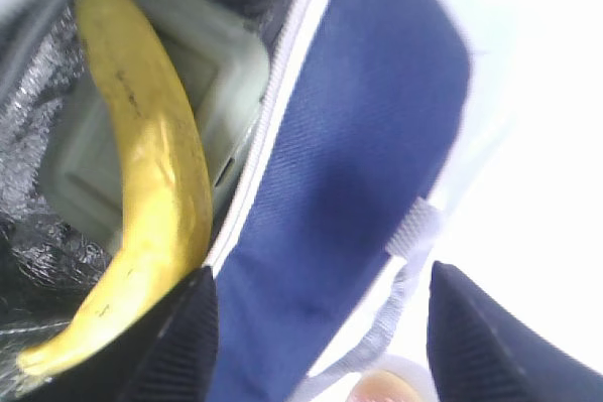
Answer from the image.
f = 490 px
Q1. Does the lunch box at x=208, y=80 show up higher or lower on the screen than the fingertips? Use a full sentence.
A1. In the frame, the lunch box at x=208, y=80 appears higher than the fingertips.

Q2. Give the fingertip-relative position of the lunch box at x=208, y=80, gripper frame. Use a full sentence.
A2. The TCP reaches the lunch box at x=208, y=80 after a tool-frame translation of 56 mm to the left, 21 mm up and 168 mm forward.

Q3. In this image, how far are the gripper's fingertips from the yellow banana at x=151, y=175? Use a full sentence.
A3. The yellow banana at x=151, y=175 lies roughly 134 mm from the fingertips.

